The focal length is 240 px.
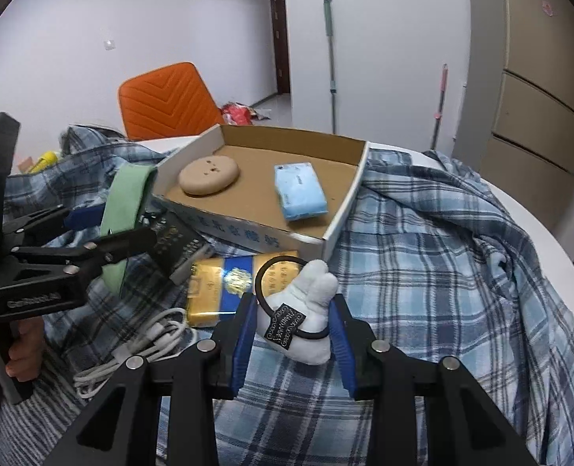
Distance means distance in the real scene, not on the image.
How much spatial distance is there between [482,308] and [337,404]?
14.6cm

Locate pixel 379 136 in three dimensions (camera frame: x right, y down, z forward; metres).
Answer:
(0.520, -0.547, 1.225)

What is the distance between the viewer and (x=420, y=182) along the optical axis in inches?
9.69

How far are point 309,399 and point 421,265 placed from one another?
0.483 ft

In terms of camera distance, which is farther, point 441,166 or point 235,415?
point 441,166

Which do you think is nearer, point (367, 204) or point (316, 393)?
point (316, 393)

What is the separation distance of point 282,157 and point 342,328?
0.956 feet

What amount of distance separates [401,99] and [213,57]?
2194mm

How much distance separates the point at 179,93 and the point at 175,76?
77 mm

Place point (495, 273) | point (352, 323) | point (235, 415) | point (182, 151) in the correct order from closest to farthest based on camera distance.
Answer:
point (352, 323)
point (235, 415)
point (495, 273)
point (182, 151)

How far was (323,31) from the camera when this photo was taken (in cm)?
92.5

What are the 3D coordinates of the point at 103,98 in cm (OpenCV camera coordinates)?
(-132.4, -97.8, 117.0)

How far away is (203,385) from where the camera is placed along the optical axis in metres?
0.060

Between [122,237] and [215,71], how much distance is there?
2.895m

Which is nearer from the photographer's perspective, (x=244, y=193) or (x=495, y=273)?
(x=495, y=273)

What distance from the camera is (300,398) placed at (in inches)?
5.06

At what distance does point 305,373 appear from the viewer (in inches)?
5.54

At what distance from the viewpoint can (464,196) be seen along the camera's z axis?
201 mm

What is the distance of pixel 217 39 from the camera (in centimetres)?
203.7

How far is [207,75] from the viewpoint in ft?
7.044

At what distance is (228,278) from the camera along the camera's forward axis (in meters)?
0.178

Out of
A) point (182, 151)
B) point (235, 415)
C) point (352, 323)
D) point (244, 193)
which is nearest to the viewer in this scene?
point (352, 323)

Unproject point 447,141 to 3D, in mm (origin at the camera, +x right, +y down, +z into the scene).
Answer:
(886, -515, 1064)
